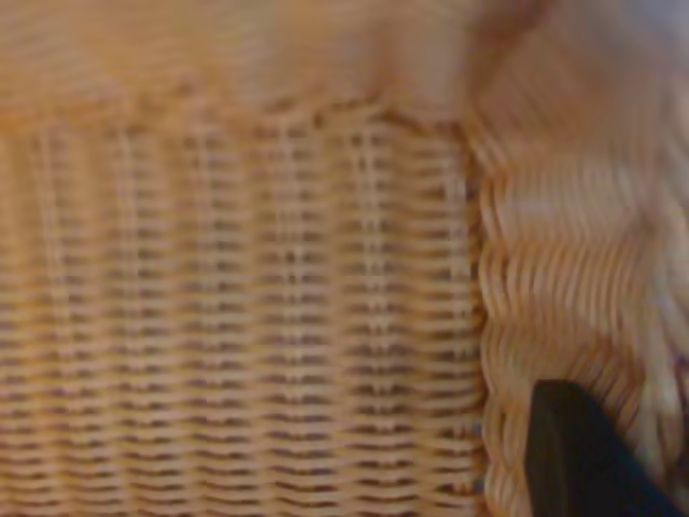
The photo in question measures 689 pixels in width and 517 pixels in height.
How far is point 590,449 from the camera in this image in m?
0.097

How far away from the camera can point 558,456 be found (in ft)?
0.321

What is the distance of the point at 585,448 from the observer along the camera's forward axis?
9.8 cm

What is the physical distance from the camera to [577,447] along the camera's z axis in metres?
0.098

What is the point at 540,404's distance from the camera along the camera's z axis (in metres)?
0.114
